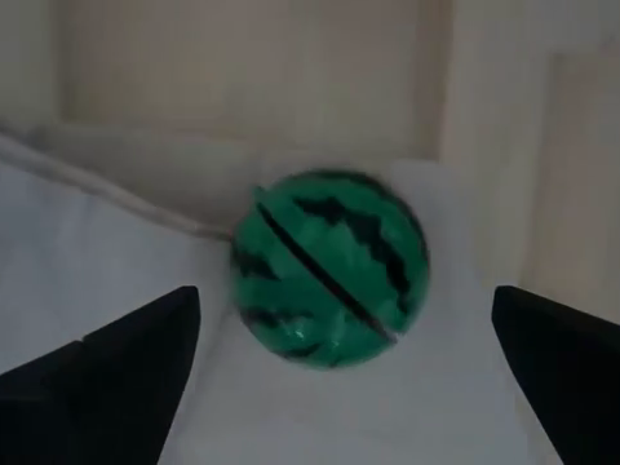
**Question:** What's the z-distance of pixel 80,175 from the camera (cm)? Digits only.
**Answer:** 11.9

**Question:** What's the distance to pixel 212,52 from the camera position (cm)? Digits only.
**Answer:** 14.0

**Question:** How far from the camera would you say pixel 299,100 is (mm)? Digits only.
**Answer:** 150

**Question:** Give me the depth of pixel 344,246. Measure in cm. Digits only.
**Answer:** 10.5

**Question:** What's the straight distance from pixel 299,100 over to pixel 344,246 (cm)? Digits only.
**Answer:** 6.9

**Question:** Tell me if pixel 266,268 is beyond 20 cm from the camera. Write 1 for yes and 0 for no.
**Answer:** 0

